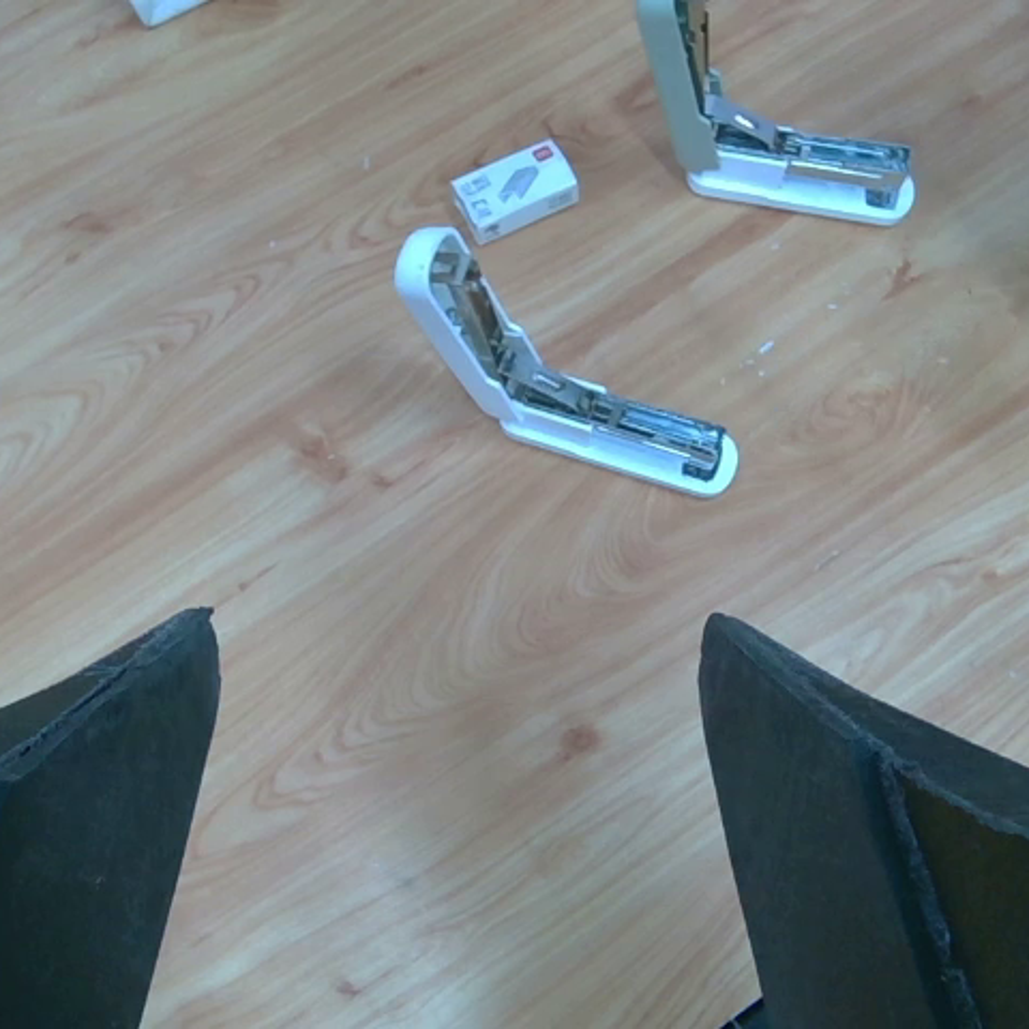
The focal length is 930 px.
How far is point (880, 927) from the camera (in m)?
0.086
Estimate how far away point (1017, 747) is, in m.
0.366
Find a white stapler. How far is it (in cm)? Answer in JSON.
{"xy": [558, 412], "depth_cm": 39.2}
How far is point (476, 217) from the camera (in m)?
0.440
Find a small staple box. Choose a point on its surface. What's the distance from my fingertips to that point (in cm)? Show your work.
Where the fingertips would meet: at (455, 632), depth ~ 14.9 cm
Small staple box: at (513, 191), depth ~ 44.0 cm
Forward = object depth - fingertip depth = 44.0 - 14.9 = 29.1 cm
Right of the fingertips ~ 2.5 cm
Down from the fingertips ~ -17.5 cm
Total distance = sqrt(forward**2 + right**2 + down**2) = sqrt(29.1**2 + 2.5**2 + (-17.5)**2) = 34.0 cm
